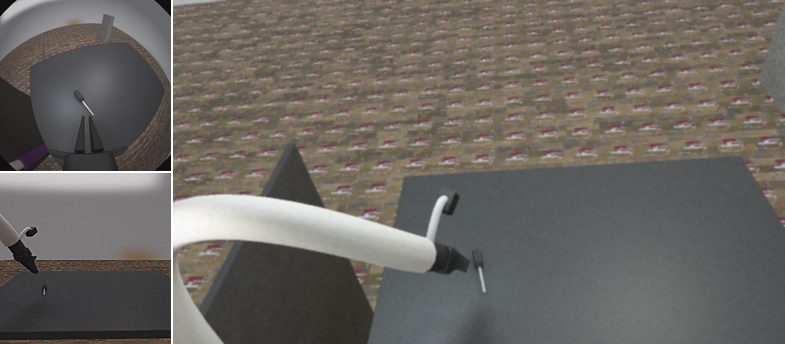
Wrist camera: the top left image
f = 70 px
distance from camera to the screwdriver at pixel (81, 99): 0.25 m.
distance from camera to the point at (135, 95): 0.29 m.
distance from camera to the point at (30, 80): 0.29 m.
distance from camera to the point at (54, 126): 0.21 m.
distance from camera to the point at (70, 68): 0.33 m.
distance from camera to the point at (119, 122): 0.23 m.
